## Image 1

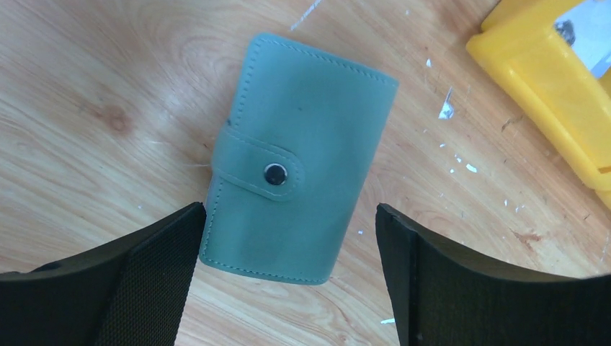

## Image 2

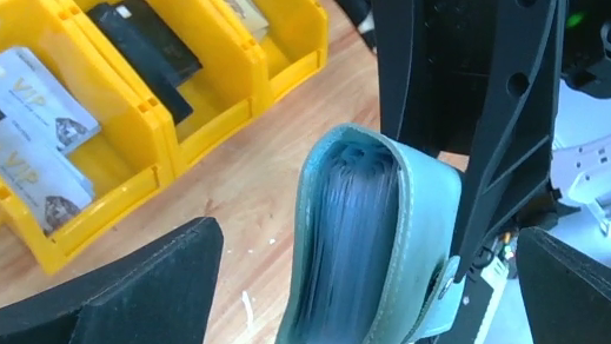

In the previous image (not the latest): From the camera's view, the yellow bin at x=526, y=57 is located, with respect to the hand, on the right.
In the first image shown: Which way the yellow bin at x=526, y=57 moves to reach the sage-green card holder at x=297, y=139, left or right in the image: left.
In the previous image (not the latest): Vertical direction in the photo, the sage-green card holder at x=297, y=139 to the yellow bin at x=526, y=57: up.
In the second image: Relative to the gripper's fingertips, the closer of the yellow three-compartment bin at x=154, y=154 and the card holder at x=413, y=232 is the card holder.
